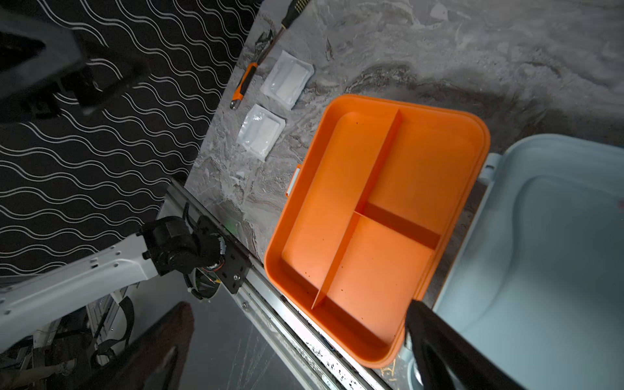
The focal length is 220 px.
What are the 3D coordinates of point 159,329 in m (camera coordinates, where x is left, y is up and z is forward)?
(0.050, -0.045, 0.076)

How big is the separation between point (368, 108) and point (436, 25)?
0.741 feet

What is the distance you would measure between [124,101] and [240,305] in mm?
513

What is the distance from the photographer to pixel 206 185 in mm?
565

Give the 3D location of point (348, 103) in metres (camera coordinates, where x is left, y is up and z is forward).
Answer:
(-0.054, 0.095, 0.256)

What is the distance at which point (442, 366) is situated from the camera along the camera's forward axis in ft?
0.254

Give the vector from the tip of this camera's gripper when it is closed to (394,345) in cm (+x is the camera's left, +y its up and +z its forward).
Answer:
(-7.4, -6.7, 8.3)

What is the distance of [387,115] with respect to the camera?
0.769 ft

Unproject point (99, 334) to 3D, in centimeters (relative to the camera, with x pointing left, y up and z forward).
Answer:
(65.8, -43.6, 70.7)

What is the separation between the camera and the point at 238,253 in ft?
1.471

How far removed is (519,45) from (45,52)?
0.472m

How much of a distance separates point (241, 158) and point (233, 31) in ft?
1.230

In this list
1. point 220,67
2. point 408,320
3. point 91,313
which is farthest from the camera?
point 91,313

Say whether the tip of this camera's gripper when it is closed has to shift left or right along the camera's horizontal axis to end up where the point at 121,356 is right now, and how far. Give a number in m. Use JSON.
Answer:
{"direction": "left", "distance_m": 0.055}

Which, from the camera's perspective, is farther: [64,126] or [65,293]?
[64,126]

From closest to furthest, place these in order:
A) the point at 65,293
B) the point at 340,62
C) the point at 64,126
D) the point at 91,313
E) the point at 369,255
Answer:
the point at 369,255 → the point at 65,293 → the point at 340,62 → the point at 64,126 → the point at 91,313

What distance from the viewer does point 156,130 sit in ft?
1.911

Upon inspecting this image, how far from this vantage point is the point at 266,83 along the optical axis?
0.505m

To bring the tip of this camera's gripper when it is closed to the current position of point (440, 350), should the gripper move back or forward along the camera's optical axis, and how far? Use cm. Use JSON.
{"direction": "back", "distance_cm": 2.1}

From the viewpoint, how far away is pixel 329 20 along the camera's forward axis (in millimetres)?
459

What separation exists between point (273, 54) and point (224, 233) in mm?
414

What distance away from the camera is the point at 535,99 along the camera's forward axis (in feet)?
0.855

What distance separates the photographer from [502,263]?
0.176m

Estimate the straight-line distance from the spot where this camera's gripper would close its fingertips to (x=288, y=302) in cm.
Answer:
32.0

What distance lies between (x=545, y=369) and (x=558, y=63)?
303 millimetres

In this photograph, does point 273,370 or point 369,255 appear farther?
point 273,370

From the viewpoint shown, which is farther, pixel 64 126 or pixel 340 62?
pixel 64 126
